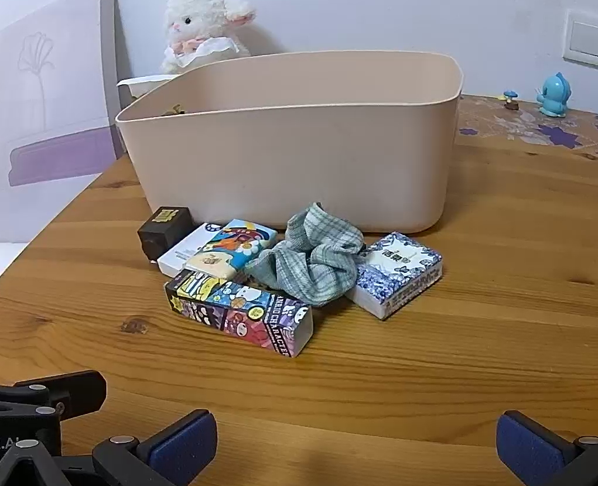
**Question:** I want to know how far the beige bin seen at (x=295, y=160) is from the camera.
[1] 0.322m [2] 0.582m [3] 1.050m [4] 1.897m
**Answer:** [1] 0.322m

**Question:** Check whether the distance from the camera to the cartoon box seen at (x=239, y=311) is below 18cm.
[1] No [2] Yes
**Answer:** [1] No

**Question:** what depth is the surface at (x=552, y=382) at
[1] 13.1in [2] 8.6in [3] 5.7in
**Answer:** [2] 8.6in

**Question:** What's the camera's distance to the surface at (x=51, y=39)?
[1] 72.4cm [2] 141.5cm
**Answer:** [1] 72.4cm

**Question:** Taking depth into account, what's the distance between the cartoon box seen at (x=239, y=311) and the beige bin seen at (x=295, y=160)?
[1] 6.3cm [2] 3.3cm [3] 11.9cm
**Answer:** [3] 11.9cm

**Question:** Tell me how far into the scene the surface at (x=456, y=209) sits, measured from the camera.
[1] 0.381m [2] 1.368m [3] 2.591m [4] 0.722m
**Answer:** [1] 0.381m

